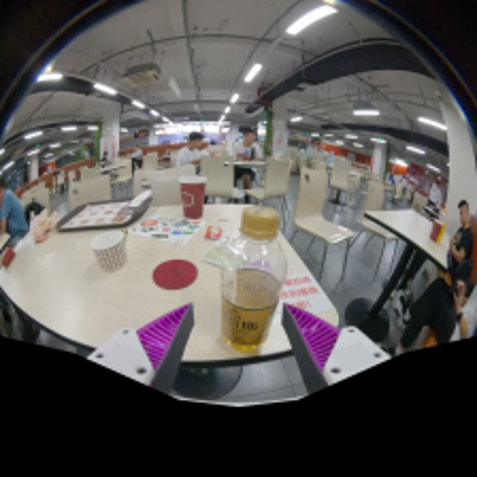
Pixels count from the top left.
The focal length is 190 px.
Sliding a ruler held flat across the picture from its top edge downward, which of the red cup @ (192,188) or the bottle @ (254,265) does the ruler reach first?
The red cup.
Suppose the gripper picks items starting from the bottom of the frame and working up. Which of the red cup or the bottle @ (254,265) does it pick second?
The red cup.
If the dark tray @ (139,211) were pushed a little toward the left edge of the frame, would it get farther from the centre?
Yes.
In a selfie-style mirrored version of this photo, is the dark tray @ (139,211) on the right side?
Yes.
